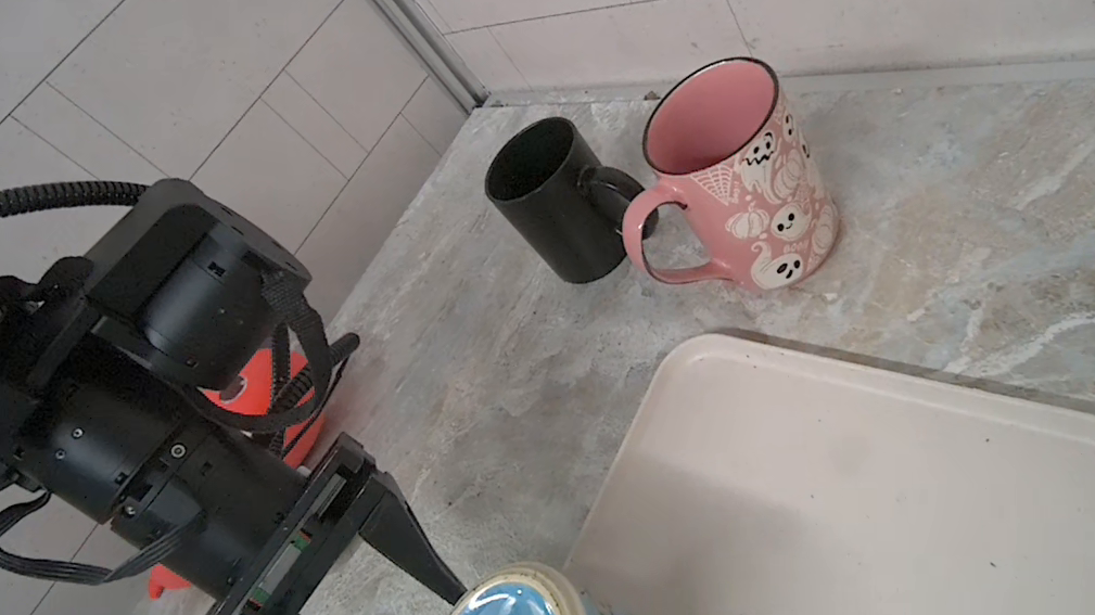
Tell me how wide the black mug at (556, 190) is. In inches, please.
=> 3in
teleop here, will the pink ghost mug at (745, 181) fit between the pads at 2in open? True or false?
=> false
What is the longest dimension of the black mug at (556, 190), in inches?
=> 5in
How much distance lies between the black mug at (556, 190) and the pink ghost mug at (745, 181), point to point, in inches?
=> 6in
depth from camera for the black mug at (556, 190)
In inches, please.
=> 20in
